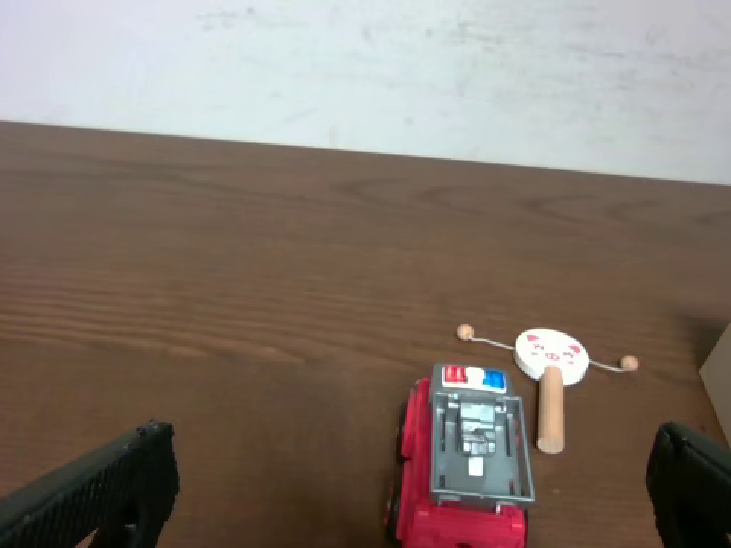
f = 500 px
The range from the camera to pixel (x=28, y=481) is 25.8 cm.
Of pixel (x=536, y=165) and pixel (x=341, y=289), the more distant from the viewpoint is pixel (x=536, y=165).
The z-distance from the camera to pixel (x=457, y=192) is 53.4 cm.
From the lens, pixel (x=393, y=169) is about 57.1 cm away.
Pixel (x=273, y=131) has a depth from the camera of 60.3 cm.
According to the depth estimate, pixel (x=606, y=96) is 54.4 cm from the camera.
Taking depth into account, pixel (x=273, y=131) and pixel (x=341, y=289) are 29.5 cm apart.
